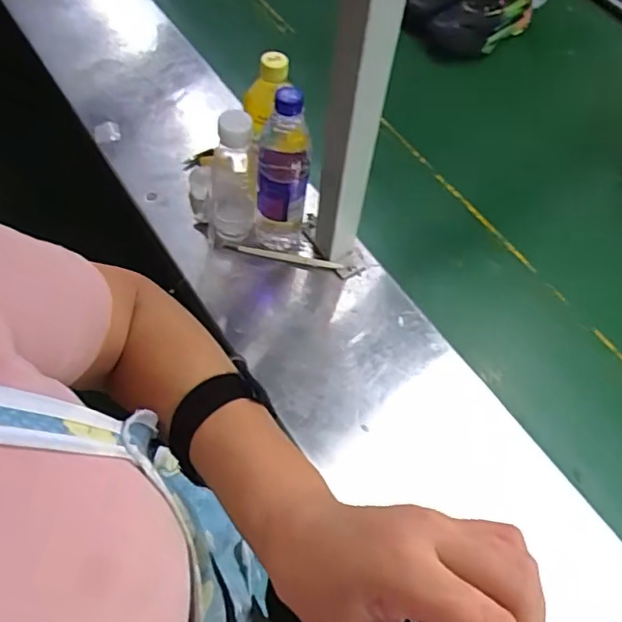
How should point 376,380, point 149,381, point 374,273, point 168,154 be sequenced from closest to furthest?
1. point 149,381
2. point 376,380
3. point 374,273
4. point 168,154

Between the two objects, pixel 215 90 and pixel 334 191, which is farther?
pixel 215 90

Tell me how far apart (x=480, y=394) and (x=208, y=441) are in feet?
1.497

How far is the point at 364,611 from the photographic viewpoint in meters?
0.223

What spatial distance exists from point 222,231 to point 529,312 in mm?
438

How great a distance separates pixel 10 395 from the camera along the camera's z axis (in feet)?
0.699

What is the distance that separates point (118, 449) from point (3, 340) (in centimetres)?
6.5

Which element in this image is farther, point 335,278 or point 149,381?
point 335,278

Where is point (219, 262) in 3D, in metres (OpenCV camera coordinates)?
(-0.120, -0.064, 0.748)

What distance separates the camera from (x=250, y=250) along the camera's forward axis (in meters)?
0.756

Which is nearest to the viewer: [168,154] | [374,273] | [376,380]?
[376,380]

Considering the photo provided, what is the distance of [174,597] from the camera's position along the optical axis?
23.1cm

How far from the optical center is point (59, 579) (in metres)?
0.199

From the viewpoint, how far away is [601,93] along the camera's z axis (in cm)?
111.1

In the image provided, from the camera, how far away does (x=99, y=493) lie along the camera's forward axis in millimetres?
223

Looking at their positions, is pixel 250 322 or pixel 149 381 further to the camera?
pixel 250 322

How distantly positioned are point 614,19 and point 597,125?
0.664ft

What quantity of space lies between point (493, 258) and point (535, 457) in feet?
0.978

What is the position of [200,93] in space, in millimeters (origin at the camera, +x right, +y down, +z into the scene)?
(-176, -347, 908)

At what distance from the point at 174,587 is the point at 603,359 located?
0.683 m

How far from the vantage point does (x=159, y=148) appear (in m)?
0.836

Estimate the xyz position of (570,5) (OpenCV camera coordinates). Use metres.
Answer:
(0.504, -0.594, 1.107)

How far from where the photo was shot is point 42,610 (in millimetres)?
191
